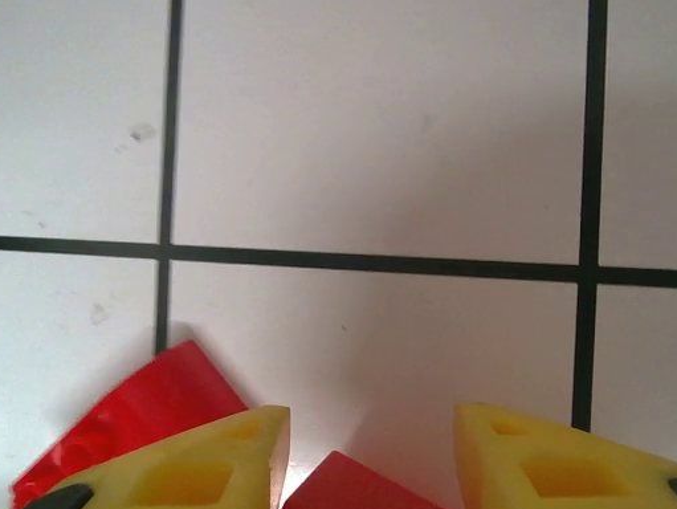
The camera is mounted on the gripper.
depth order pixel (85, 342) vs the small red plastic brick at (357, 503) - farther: pixel (85, 342)
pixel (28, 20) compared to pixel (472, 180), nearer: pixel (472, 180)
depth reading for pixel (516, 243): 112 mm
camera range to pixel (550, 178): 110 mm
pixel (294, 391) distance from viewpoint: 125 mm
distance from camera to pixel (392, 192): 119 mm
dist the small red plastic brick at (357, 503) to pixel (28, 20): 147 mm
